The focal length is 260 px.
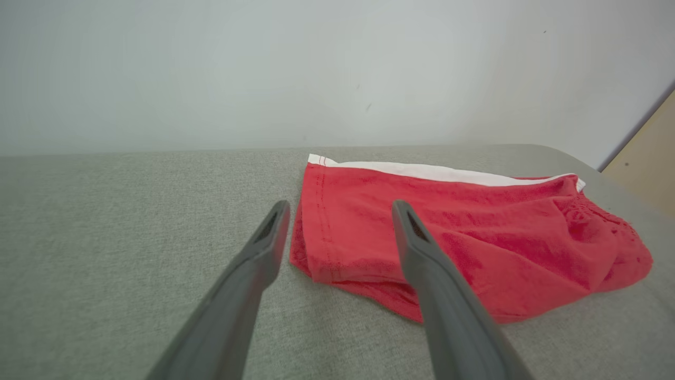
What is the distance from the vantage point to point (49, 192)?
0.17 meters

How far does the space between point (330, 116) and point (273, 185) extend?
0.894 feet

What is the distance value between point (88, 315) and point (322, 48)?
400 mm

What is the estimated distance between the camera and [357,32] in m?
0.40

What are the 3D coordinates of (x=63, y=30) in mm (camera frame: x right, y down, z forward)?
(-302, -170, 267)

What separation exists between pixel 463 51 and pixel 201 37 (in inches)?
18.34

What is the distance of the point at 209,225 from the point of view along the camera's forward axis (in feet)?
0.58

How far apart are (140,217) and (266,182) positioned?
0.320 feet

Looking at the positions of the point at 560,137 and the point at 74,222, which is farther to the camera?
the point at 560,137

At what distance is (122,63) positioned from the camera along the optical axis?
308 mm

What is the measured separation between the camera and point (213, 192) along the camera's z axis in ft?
0.68

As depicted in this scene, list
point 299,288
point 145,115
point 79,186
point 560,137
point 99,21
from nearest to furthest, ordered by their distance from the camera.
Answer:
1. point 299,288
2. point 79,186
3. point 99,21
4. point 145,115
5. point 560,137

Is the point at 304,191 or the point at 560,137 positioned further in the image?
the point at 560,137

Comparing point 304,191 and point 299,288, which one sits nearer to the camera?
point 299,288

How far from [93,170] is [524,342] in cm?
34.5

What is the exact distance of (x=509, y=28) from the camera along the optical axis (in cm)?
49.9

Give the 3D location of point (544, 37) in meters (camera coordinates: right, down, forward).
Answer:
(0.477, -0.325, 0.542)

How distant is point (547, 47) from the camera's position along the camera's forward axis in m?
0.56

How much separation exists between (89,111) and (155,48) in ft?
0.40

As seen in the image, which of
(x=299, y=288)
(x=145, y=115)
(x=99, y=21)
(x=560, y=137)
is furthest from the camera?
(x=560, y=137)

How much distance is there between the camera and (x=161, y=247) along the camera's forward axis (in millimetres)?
153

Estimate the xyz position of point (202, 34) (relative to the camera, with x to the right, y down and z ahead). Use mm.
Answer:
(-167, -191, 324)

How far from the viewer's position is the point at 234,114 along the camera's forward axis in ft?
1.31
